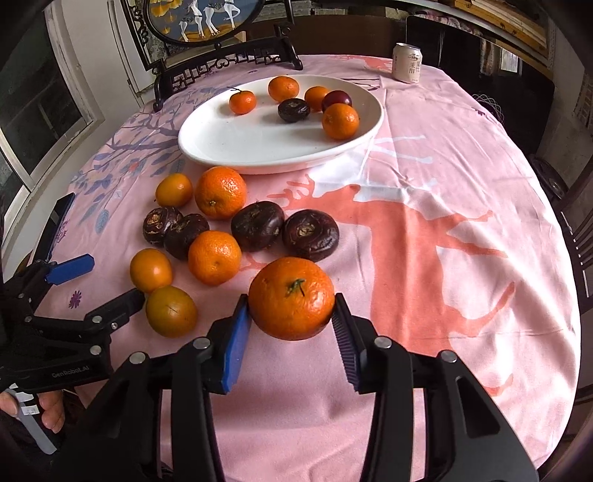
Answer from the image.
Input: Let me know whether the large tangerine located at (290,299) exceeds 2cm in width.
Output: Yes.
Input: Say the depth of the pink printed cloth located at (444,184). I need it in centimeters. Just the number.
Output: 18.7
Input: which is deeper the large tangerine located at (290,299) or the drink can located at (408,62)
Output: drink can
